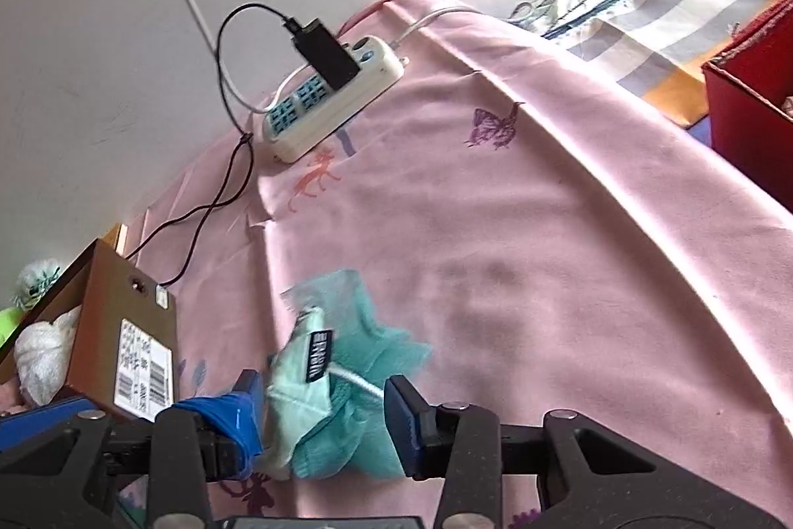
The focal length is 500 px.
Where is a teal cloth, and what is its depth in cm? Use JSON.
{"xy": [355, 436], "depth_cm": 23.9}
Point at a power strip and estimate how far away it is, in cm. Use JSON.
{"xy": [314, 110], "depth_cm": 49.2}
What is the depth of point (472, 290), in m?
0.285
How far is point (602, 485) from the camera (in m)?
0.060
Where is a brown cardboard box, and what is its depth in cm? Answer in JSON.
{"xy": [112, 292], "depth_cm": 42.3}
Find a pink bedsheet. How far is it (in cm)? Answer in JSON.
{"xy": [572, 253], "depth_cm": 25.3}
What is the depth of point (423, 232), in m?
0.341
